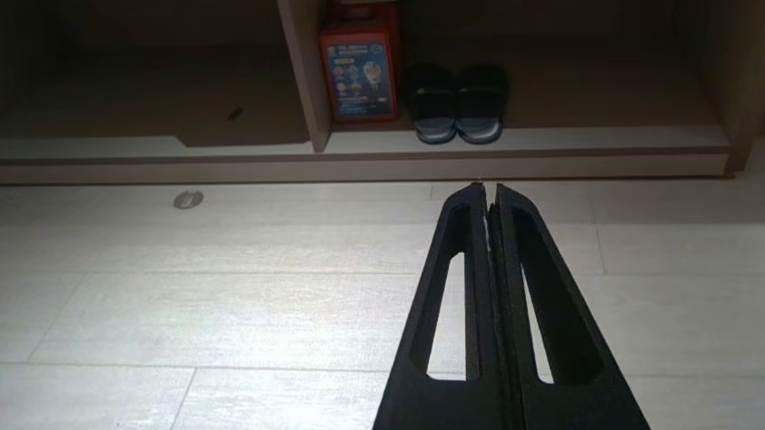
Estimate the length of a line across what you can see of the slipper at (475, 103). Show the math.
Physical span ≈ 9.7 cm
Endpoints: (458, 102), (505, 106)
Apparent span = √((505 − 458)² + (106 − 102)²) = 47 px
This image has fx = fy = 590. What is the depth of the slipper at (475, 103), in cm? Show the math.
Depth = focal length × physical span ÷ apparent span = 590 × 9.7 ÷ 47 = 121.8 cm
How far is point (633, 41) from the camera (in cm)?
142.1
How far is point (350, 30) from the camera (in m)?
1.13
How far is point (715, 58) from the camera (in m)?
1.18
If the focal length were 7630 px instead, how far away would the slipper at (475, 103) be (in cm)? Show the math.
Depth = focal length × physical span ÷ apparent span = 7630 × 9.7 ÷ 47 = 1574.7 cm
